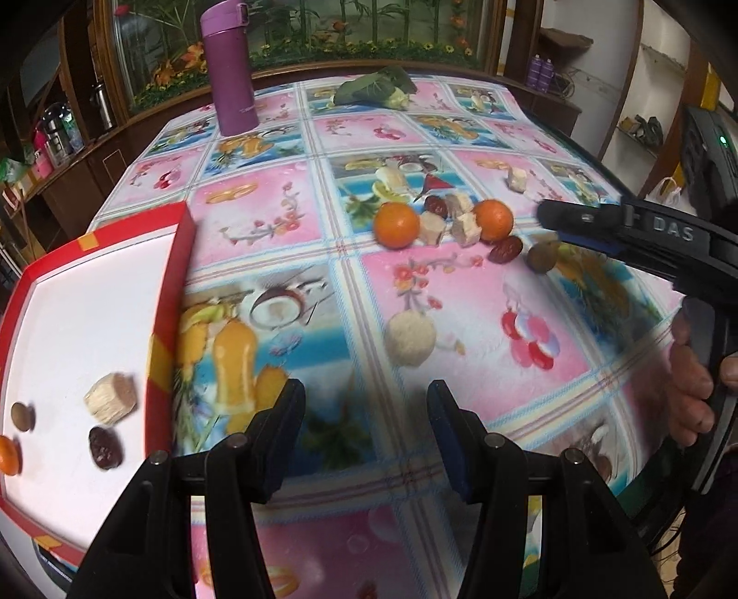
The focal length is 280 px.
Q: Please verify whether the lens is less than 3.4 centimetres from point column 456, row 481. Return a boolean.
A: False
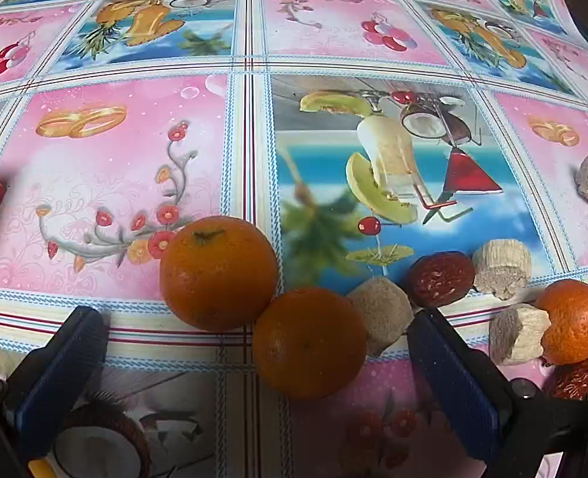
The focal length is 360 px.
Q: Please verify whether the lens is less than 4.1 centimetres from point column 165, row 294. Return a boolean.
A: False
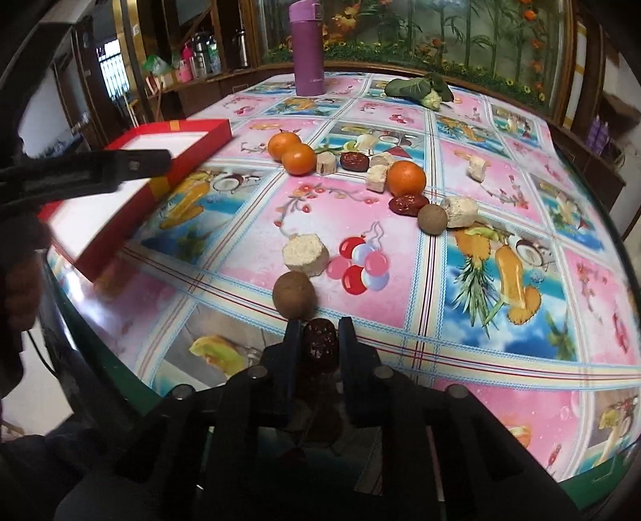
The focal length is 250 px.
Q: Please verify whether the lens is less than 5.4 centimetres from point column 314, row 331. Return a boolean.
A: False
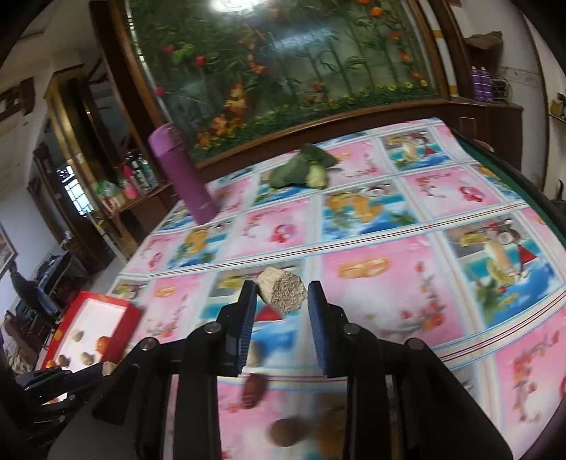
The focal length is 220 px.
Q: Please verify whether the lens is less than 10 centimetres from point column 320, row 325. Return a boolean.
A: True
